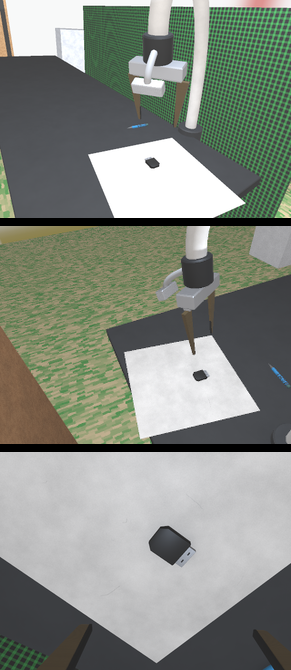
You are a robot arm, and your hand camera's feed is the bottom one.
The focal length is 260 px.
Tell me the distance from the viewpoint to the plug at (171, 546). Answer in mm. ~251 mm
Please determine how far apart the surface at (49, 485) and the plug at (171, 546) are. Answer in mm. ~128 mm
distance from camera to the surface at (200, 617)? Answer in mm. ~298 mm
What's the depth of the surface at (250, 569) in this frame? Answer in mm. ~265 mm
